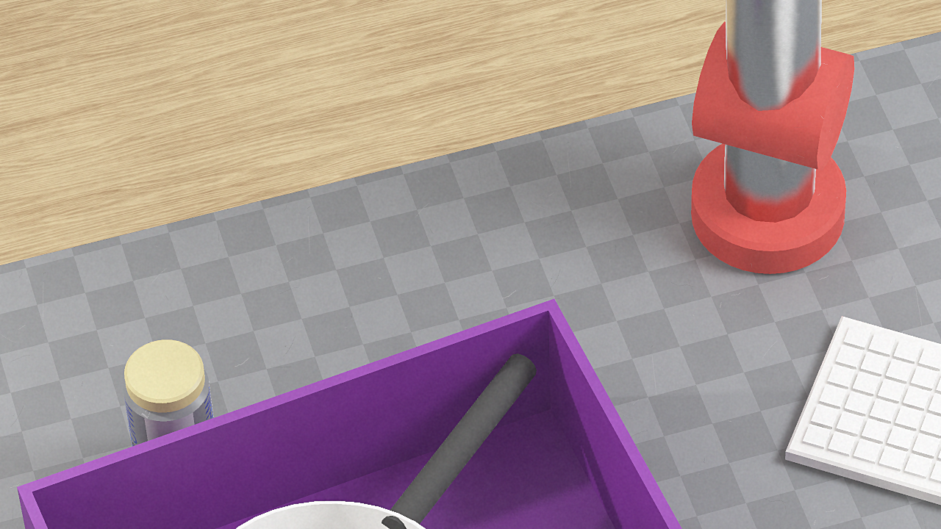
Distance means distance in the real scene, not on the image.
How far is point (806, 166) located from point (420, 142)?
1.167 m

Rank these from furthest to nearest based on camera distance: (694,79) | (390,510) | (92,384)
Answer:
1. (694,79)
2. (92,384)
3. (390,510)

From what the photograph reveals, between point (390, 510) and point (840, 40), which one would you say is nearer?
point (390, 510)

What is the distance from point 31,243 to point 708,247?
3.731 ft

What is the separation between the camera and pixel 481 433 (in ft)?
9.304

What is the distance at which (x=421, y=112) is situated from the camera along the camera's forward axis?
409.3cm

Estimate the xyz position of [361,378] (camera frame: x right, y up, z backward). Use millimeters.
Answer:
(-76, -79, -2837)

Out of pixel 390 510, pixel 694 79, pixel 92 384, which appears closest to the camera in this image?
pixel 390 510

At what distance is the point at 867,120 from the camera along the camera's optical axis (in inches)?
122.99

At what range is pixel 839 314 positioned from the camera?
9.868 ft

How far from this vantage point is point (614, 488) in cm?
285.5

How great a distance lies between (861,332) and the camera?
297.6 cm

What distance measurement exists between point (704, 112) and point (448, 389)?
27.4cm

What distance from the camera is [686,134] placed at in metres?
3.120

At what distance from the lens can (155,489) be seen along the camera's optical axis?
9.307 ft

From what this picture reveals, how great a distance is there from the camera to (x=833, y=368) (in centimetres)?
295.6

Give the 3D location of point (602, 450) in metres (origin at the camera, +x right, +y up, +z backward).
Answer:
(0.092, -0.130, -2.851)

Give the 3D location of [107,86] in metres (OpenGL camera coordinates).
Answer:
(-0.367, 0.180, -4.127)

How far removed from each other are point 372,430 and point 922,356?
1.335 feet

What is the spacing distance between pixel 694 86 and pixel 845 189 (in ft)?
3.522

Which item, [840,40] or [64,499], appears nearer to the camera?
[64,499]

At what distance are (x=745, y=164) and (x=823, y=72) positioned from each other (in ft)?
0.341

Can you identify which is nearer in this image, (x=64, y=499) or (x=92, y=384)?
(x=64, y=499)
